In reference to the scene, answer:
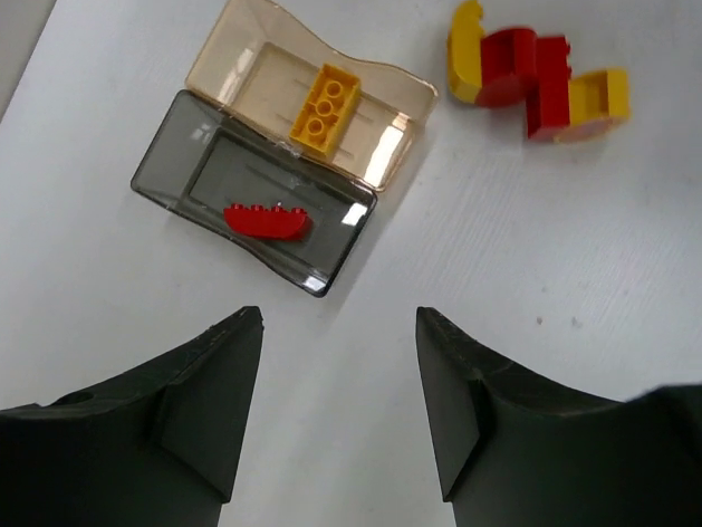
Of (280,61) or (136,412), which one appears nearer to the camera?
(136,412)

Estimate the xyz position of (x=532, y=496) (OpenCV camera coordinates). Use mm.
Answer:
(25, 32, 60)

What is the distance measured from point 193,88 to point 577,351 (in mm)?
346

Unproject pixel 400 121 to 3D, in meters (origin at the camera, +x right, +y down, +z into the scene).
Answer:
(0.040, -0.115, 0.354)

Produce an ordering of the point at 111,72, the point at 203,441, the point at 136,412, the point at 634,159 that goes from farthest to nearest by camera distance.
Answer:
the point at 111,72 > the point at 634,159 > the point at 203,441 > the point at 136,412

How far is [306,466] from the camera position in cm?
35.9

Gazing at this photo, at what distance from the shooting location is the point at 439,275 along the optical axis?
350mm

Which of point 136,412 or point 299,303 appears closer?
point 136,412

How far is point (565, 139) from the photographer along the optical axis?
0.329 m

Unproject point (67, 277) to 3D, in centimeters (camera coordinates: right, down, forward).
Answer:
(-24.8, 1.2, 37.9)

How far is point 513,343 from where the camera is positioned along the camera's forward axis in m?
0.344

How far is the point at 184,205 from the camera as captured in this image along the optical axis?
37.0cm

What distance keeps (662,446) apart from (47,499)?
0.067 metres

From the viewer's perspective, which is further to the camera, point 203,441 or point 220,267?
point 220,267

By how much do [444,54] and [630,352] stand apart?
0.911ft

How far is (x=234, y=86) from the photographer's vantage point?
35.8 cm

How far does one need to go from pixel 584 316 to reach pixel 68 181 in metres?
0.446

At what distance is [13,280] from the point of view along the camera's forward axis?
384 millimetres

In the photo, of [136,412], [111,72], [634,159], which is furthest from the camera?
[111,72]

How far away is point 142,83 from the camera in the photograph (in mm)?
374

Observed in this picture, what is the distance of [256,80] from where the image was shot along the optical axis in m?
0.365

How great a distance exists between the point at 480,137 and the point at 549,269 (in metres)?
0.118

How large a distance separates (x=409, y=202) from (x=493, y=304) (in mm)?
105
